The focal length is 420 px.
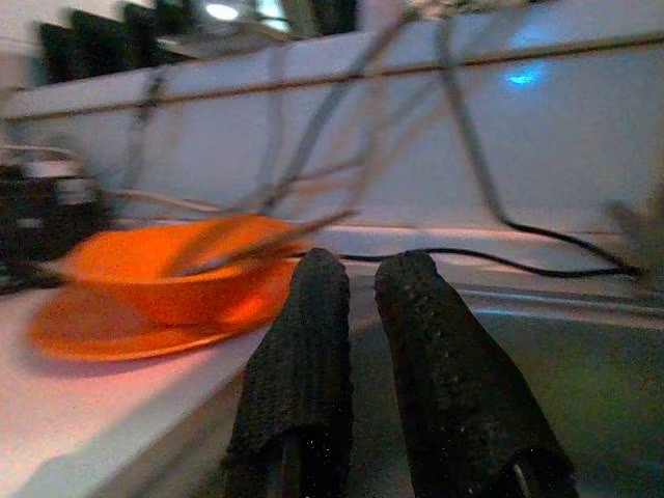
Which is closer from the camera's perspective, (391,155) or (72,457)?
(72,457)

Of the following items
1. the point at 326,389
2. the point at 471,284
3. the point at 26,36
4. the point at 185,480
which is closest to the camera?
the point at 326,389

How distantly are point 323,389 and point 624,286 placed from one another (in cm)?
37.7

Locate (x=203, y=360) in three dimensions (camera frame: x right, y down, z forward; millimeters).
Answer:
(-87, 80, 282)

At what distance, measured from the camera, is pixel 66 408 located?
0.24m

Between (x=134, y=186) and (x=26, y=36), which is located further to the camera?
(x=26, y=36)

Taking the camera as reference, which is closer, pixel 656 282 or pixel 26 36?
pixel 656 282

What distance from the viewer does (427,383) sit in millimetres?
64

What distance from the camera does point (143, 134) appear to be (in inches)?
21.96

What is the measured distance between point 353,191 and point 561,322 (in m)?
0.24

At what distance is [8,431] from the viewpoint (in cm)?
22.1

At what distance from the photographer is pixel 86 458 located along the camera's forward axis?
20.1cm

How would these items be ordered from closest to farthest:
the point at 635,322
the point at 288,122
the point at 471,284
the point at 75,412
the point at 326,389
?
1. the point at 326,389
2. the point at 75,412
3. the point at 635,322
4. the point at 471,284
5. the point at 288,122

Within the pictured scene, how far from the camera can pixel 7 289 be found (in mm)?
428

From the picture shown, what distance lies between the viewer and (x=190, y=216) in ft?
1.78

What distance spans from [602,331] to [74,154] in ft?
2.35

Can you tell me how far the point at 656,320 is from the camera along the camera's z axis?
0.30 m

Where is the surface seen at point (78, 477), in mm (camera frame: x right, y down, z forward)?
(-116, 108, 189)

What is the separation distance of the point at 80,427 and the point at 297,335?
21.7 cm

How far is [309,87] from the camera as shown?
436 millimetres

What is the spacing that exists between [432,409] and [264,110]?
1.480ft

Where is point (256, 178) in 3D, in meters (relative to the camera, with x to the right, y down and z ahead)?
(-0.089, -0.075, 0.489)

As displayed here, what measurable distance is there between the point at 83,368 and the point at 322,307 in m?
0.27
